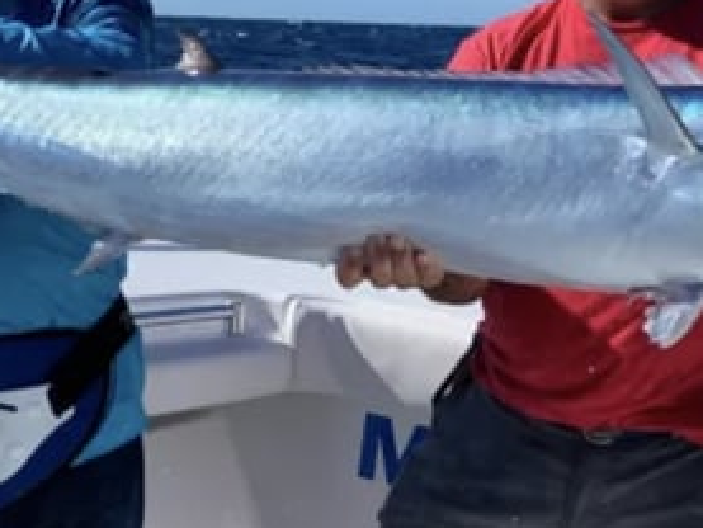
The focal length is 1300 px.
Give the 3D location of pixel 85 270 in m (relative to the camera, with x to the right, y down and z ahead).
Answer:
(-0.45, 0.01, 2.25)

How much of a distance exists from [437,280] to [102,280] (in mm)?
627

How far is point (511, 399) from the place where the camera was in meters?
2.47

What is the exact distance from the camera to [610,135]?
2.11 m

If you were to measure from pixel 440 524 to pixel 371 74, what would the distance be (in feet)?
2.74

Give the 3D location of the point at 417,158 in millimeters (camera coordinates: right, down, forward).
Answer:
(113, -178, 2193)

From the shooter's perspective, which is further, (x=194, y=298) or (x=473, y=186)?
(x=194, y=298)

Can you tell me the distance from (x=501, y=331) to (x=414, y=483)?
337 mm

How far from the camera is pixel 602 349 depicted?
2.37 m

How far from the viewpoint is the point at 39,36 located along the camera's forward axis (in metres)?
2.33

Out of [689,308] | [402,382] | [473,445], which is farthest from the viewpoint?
[402,382]

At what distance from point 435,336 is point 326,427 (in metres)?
0.47

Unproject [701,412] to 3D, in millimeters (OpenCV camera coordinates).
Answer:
(641, 272, 2340)

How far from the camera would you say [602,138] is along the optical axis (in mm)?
2109

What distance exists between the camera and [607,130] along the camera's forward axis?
211cm

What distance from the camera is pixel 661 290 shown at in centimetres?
208

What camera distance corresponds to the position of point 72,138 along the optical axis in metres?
2.34

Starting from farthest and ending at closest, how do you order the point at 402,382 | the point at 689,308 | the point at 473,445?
1. the point at 402,382
2. the point at 473,445
3. the point at 689,308

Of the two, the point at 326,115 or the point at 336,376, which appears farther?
the point at 336,376

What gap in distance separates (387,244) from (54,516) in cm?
79

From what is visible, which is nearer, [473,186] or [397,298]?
[473,186]

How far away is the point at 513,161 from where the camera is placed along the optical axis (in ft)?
7.04

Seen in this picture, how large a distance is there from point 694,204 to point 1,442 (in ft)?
4.12
